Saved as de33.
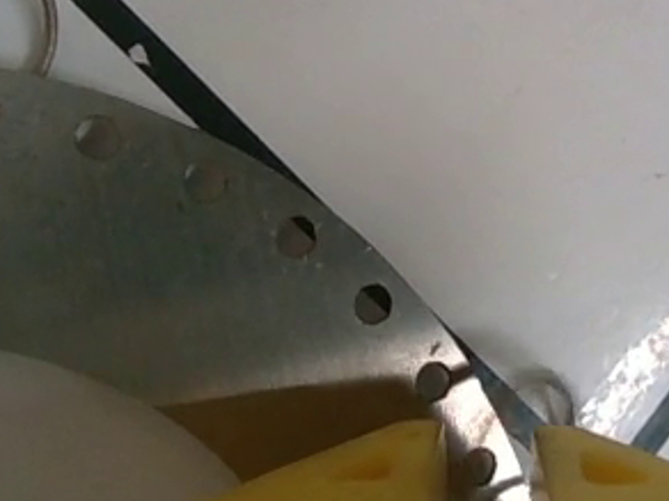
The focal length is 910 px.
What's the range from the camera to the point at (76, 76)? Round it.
10 centimetres

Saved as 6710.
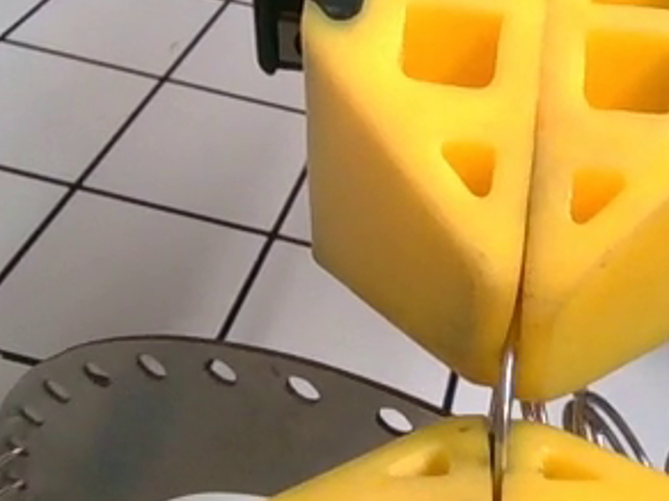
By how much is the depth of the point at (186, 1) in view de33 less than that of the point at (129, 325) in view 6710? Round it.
30 centimetres

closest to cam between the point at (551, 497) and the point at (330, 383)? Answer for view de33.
The point at (551, 497)

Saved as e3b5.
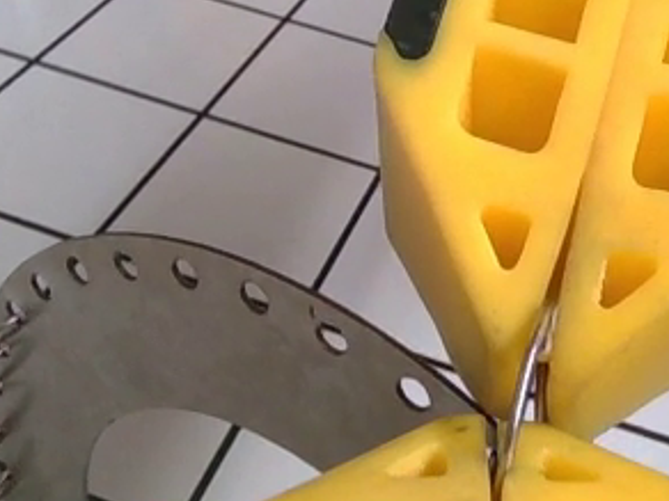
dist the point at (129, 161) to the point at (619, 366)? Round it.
39 centimetres

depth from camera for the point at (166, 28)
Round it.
53 centimetres

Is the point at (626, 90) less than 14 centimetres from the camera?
Yes

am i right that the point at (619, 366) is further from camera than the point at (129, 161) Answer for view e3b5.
No

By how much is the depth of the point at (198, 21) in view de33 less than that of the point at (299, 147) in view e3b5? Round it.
37 centimetres

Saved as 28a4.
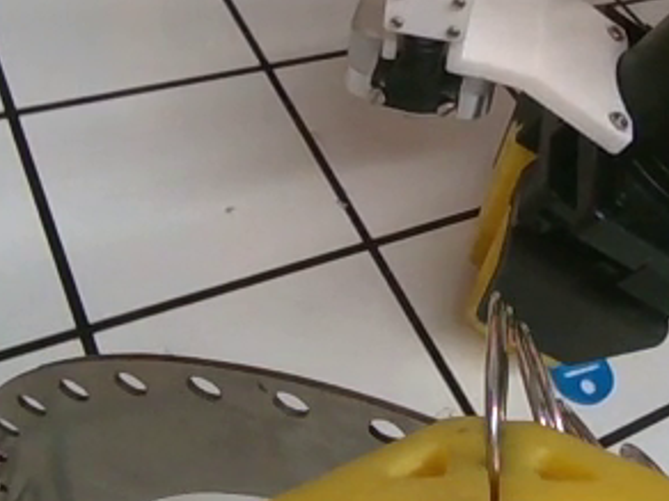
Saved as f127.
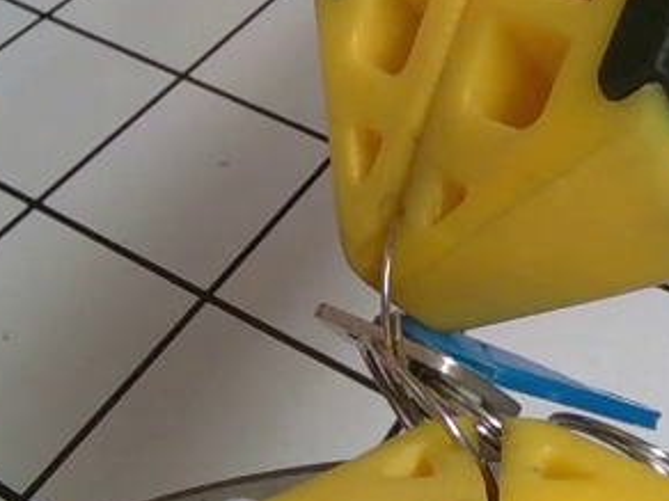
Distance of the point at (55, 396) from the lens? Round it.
37 centimetres

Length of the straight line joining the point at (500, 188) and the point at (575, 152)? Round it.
1 centimetre

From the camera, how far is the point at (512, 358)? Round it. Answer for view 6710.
8 centimetres

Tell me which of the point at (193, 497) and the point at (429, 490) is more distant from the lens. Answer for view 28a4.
The point at (193, 497)

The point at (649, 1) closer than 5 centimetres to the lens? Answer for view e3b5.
No

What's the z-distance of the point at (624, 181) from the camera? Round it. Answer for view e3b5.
9 centimetres

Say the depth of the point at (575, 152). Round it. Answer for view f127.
8 centimetres

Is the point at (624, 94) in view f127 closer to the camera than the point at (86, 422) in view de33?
Yes

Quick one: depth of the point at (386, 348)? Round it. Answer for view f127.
10 centimetres

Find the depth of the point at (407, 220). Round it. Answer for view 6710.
9 centimetres

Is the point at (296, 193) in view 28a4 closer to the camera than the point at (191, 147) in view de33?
No

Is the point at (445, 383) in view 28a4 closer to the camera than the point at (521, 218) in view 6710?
No

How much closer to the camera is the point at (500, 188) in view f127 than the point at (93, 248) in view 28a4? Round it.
23 centimetres

